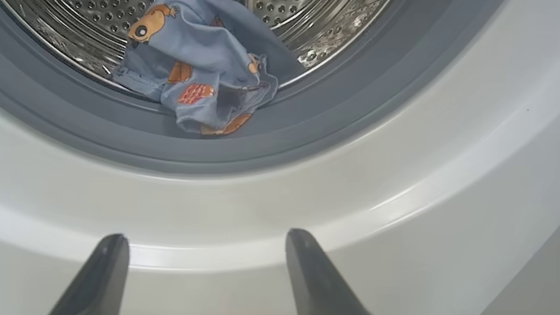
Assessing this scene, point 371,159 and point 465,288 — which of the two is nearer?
point 371,159

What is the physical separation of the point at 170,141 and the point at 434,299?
279mm

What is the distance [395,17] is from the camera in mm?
240

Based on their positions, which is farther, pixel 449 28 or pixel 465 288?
pixel 465 288

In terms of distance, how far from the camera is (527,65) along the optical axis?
0.814 ft

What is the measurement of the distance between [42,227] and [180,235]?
0.304 ft

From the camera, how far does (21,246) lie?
232mm

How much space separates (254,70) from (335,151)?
0.240 ft

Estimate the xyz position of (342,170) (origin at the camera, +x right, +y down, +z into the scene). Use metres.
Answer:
(0.040, 0.009, 0.273)

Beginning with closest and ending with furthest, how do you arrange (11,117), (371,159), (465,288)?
(11,117) < (371,159) < (465,288)

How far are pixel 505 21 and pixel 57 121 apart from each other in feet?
0.814

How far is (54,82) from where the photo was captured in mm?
208

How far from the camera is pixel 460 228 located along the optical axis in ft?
1.014

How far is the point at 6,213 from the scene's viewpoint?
0.227 m

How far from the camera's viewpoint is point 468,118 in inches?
10.38

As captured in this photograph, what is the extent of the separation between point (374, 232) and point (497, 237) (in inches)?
4.05

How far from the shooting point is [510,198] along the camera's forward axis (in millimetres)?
298

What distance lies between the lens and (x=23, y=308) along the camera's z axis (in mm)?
267

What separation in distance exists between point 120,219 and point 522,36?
26.4cm

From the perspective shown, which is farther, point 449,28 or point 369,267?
point 369,267

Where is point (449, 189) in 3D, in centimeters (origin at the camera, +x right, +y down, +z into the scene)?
(11.1, 2.2, 28.2)

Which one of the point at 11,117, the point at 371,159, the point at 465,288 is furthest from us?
the point at 465,288

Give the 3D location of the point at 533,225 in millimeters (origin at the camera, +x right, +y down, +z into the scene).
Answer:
(189, 52, 324)
